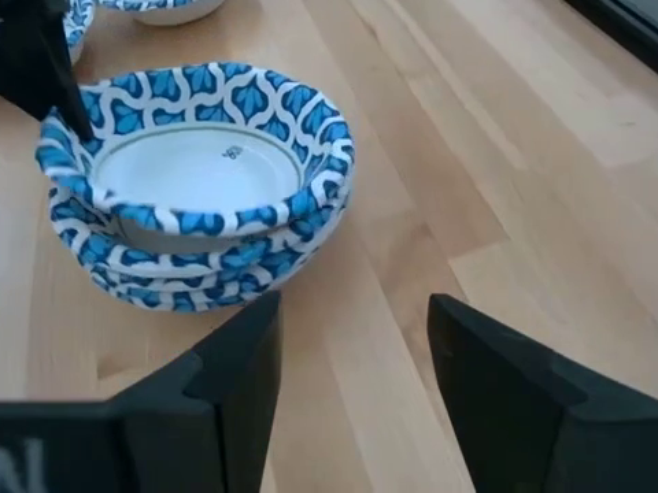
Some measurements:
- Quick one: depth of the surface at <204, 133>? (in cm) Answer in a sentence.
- The surface at <204, 133> lies at roughly 32.2 centimetres from the camera.
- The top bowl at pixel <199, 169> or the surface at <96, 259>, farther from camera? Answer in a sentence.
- Of the top bowl at pixel <199, 169> and the surface at <96, 259>, the one sitting further away is the top bowl at pixel <199, 169>.
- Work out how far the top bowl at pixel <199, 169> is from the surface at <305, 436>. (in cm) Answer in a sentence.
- Going straight from the top bowl at pixel <199, 169> to the surface at <305, 436> covers 18.6 centimetres.
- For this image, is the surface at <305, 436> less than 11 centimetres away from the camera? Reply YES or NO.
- NO.
